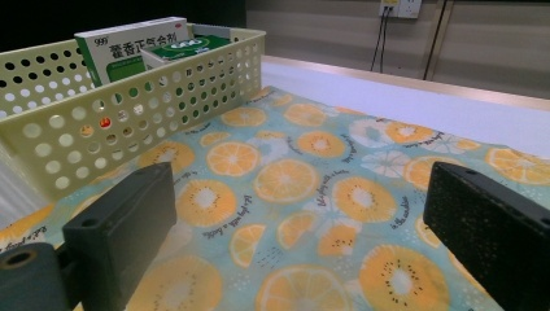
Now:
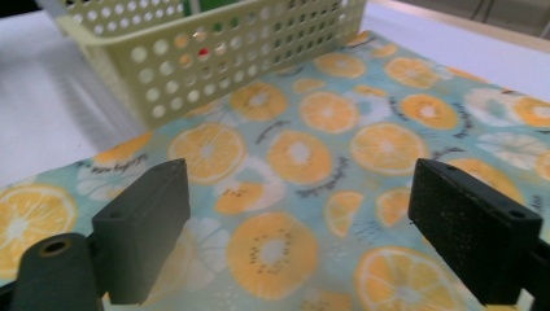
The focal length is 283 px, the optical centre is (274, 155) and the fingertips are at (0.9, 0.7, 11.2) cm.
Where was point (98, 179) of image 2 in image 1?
out of view
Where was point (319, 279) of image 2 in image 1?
[223, 310]
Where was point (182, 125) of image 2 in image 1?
[87, 191]
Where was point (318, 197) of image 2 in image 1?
[223, 235]
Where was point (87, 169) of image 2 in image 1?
out of view
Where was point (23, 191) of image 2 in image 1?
out of view
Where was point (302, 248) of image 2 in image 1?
[207, 285]
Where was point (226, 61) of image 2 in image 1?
[131, 127]
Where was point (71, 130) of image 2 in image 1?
out of view
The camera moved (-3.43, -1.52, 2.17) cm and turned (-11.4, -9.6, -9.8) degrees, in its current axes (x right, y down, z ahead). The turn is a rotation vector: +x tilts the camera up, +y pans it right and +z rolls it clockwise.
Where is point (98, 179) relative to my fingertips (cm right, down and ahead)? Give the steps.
Match in image 1: out of view, so can't triangulate
Depth ≈ 17.4 cm
Right of the camera = (x - centre x) * depth / focal length = (98 - 274) * 17.4 / 283 = -10.8 cm
Down from the camera = (y - centre y) * depth / focal length = (179 - 155) * 17.4 / 283 = 1.5 cm
Offset = (right, down, depth) - fingertips = (-10.8, 1.5, 17.4) - (0.9, 0.7, 11.2) = (-11.7, 0.8, 6.2) cm
Between the fingers? no
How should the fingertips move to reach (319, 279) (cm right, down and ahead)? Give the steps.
Match in image 1: (223, 310)
Lens distortion: small
Corrected for the turn = (223, 310) rotated by (11.4, 9.6, 9.8) degrees = (254, 235)
Shift in x = 254 - 319 = -65 px
Pixels from centre = 254 - 274 = -20 px
Depth = (focal length * move right - pixels from centre * move ahead) / shift = (283 * (-3.43) - (-20) * 2.17) / (-65) = (-970.69 - (-43.4)) / (-65) = -927.29 / (-65) = 14.3 cm
Right of the camera = (x - centre x) * depth / focal length = (319 - 274) * 14.3 / 283 = 2.3 cm
Down from the camera = (y - centre y) * depth / focal length = (279 - 155) * 14.3 / 283 = 6.3 cm
Offset = (right, down, depth) - fingertips = (2.3, 6.3, 14.3) - (0.9, 0.7, 11.2) = (1.4, 5.6, 3.1) cm
Between the fingers? no
